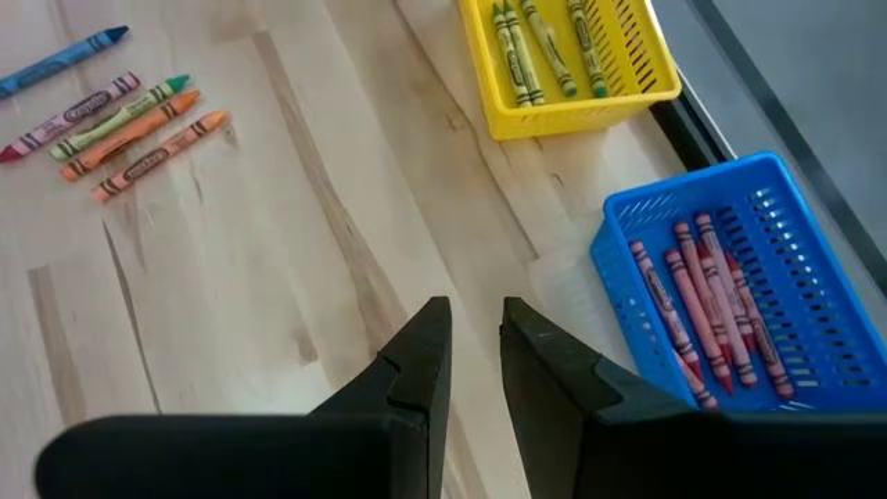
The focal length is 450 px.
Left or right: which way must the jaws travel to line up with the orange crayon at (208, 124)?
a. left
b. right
a
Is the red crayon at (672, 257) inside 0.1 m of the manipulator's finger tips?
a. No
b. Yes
a
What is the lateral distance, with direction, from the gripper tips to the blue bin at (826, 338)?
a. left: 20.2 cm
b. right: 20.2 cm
b
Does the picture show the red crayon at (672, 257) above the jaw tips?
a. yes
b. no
a
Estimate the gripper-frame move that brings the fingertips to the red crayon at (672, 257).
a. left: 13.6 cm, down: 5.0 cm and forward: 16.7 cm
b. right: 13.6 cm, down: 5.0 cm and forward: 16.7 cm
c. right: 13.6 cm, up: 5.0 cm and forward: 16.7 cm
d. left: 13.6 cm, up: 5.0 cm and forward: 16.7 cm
b
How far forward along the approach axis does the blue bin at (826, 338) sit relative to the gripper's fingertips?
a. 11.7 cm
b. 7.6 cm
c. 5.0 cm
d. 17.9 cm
a
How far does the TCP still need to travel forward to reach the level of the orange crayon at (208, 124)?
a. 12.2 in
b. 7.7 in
b
